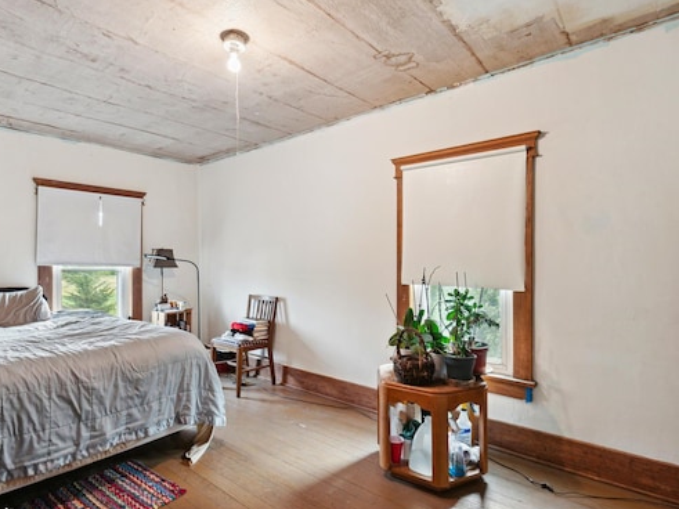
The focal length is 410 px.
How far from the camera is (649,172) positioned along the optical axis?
91.5 inches

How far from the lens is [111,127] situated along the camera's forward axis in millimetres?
3831

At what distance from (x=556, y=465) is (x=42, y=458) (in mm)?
2917

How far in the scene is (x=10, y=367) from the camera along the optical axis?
1948 mm

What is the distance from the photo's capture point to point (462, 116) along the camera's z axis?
3.02 m

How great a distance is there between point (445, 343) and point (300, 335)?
185 centimetres

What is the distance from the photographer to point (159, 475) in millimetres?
2341

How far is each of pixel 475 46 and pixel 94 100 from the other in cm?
284

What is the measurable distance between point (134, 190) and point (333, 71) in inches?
120

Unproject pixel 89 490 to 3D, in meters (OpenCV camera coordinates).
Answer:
(-1.40, 1.32, 2.16)

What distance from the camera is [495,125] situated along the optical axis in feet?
9.37

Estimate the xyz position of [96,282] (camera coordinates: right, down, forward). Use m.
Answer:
(-2.70, 0.32, 4.39)

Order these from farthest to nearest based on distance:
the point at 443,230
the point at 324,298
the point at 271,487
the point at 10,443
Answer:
the point at 324,298 → the point at 443,230 → the point at 271,487 → the point at 10,443

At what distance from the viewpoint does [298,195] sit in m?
4.09

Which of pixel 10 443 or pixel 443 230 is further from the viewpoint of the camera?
pixel 443 230

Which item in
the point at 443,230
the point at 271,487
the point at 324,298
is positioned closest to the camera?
the point at 271,487

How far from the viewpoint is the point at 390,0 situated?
2.06 metres

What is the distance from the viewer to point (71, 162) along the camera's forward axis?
13.7 ft

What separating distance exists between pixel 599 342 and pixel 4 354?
3.38 m

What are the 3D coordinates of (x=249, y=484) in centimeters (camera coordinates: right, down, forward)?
(-52, 133, 227)

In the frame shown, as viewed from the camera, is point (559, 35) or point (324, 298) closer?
point (559, 35)

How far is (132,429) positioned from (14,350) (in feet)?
2.63

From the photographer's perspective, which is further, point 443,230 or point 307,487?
point 443,230
